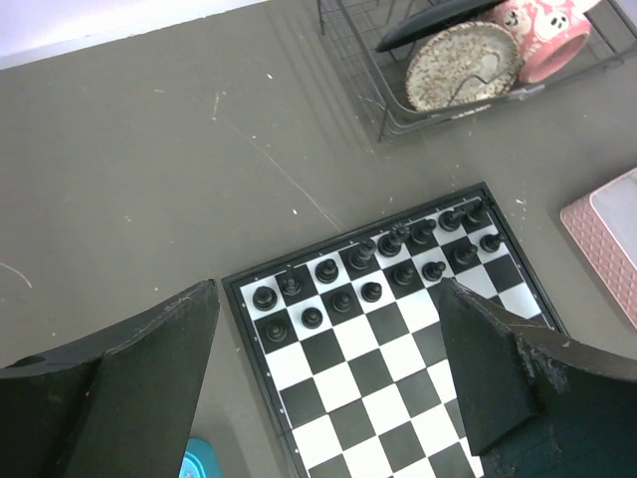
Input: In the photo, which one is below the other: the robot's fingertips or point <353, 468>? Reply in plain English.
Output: Point <353, 468> appears below the robot's fingertips in the photo.
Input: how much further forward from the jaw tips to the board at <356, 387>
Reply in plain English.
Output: Around 50 millimetres forward.
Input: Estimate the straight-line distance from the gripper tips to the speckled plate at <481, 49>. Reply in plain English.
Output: It's 387 millimetres.
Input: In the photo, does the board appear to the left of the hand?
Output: no
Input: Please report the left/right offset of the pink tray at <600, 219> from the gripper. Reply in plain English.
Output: Maybe 296 millimetres right.
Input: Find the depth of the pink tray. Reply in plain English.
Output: That's 416 millimetres.
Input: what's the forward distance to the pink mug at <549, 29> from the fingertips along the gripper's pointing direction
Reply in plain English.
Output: I'd say 364 millimetres.
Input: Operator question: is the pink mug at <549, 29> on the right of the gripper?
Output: yes
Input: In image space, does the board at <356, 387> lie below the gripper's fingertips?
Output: Yes.
